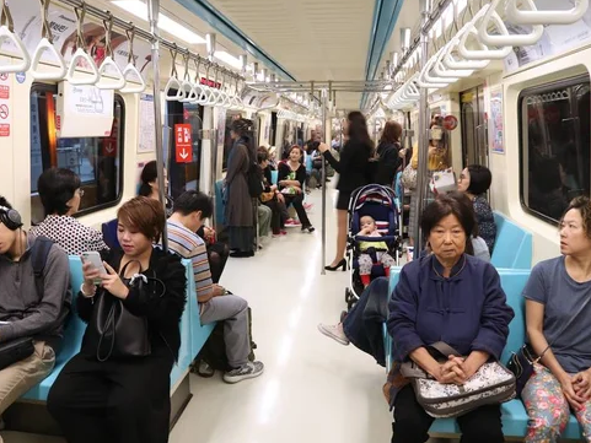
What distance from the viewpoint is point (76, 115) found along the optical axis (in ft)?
14.3

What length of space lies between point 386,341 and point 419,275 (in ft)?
2.59

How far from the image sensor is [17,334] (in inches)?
104

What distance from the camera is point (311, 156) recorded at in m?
16.0

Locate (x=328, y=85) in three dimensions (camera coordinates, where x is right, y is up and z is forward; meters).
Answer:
(0.37, 1.54, 6.07)

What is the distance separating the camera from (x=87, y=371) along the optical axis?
2.51 meters

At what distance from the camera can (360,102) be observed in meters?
18.5

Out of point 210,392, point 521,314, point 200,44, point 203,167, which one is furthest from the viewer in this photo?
point 203,167

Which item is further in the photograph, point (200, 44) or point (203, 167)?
point (203, 167)

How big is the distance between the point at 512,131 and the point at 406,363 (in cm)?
307

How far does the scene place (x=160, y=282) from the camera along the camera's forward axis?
8.42 ft

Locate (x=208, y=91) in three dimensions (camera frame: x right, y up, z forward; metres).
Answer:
(-0.84, 1.26, 5.18)

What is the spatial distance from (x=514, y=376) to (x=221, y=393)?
194 centimetres

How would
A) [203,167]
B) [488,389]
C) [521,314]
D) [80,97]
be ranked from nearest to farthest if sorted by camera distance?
[488,389] → [521,314] → [80,97] → [203,167]

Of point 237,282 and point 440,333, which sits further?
point 237,282

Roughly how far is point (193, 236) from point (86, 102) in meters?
1.91

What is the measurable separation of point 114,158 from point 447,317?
391 centimetres

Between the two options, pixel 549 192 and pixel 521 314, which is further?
pixel 549 192

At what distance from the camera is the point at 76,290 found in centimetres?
310

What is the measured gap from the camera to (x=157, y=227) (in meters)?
2.65

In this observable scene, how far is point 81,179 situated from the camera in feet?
15.9

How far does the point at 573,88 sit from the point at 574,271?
5.40 feet

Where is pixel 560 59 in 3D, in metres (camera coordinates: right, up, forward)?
(1.73, 1.06, 3.53)
